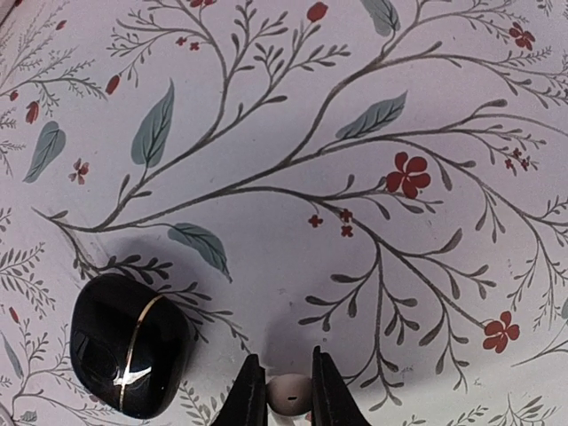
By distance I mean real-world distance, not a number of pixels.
How distant is point (396, 303) from point (392, 369)? Roughly is fine. Write numbers in words. three centimetres
need distance point (448, 255) to point (87, 351)
Roughly is fine. Write numbers in words. thirteen centimetres
Camera-to-point (519, 383) range? Roughly is fine. Write numbers in words. nine centimetres
Is point (257, 11) less than 20 centimetres away from where the picture was taken? (yes/no) yes
